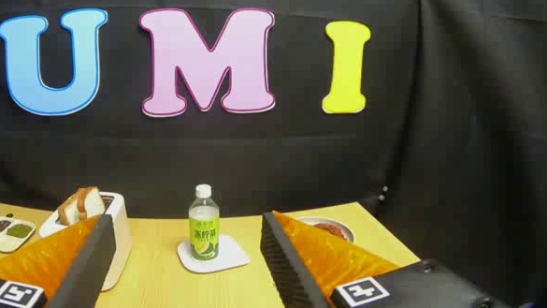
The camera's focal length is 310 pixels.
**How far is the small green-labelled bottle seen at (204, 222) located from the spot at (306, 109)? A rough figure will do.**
They're about 49 cm apart.

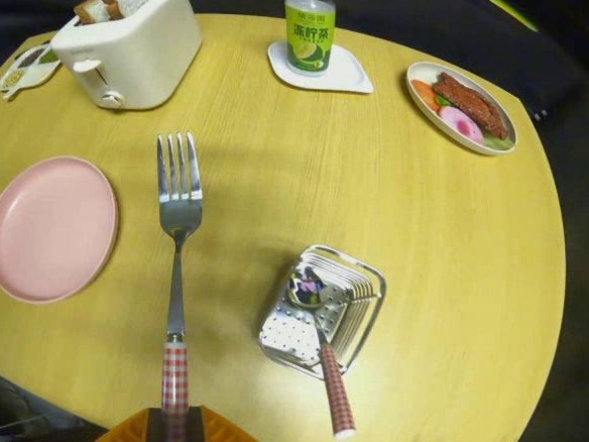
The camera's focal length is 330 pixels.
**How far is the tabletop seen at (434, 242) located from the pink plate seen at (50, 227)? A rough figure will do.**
They're about 47 cm apart.

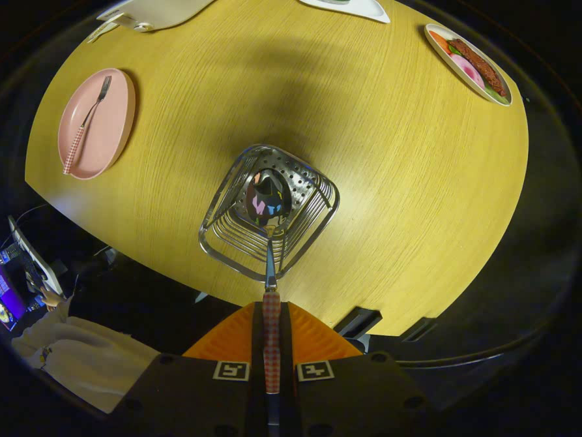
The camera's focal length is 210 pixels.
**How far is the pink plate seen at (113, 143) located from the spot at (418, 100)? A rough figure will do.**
They're about 42 cm apart.

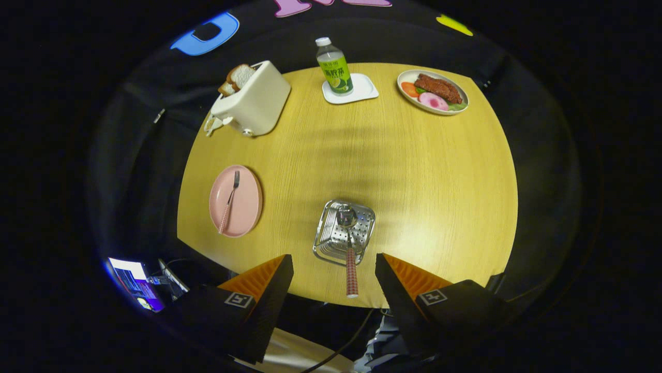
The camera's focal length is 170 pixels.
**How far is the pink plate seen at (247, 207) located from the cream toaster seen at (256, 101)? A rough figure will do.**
They're about 30 cm apart.

